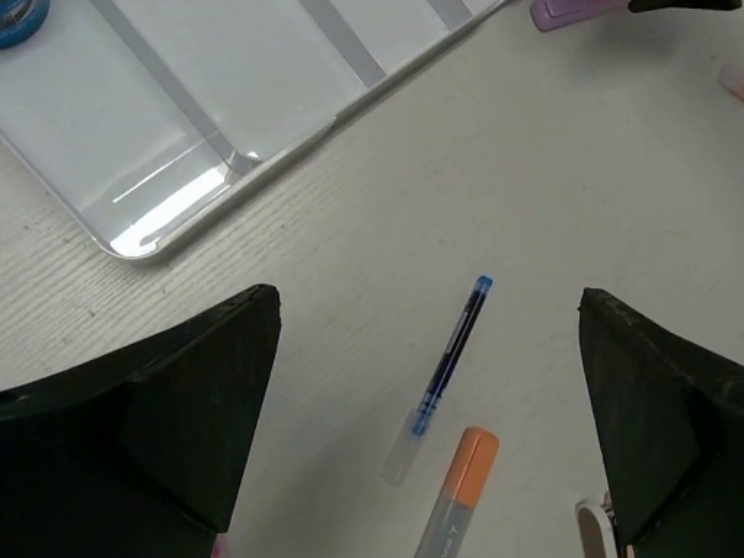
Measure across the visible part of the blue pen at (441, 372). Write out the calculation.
Real span ≈ 14.4 cm
Edges: (389, 483), (487, 277)
Apparent span = √((487 − 389)² + (483 − 277)²) = 228 px
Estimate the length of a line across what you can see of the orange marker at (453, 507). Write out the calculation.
Real span ≈ 2.3 cm
Edges: (438, 501), (471, 515)
Apparent span = √((471 − 438)² + (515 − 501)²) = 36 px
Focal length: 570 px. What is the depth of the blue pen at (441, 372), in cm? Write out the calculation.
Depth = focal length × real span ÷ apparent span = 570 × 14.4 ÷ 228 = 36.0 cm
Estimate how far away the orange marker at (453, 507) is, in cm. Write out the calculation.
Depth = focal length × real span ÷ apparent span = 570 × 2.3 ÷ 36 = 36.4 cm
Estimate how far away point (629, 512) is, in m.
0.106
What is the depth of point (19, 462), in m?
0.061
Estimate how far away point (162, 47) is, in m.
0.324
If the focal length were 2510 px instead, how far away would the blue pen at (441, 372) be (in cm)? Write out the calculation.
Depth = focal length × real span ÷ apparent span = 2510 × 14.4 ÷ 228 = 158.5 cm
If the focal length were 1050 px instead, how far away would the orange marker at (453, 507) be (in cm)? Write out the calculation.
Depth = focal length × real span ÷ apparent span = 1050 × 2.3 ÷ 36 = 67.1 cm
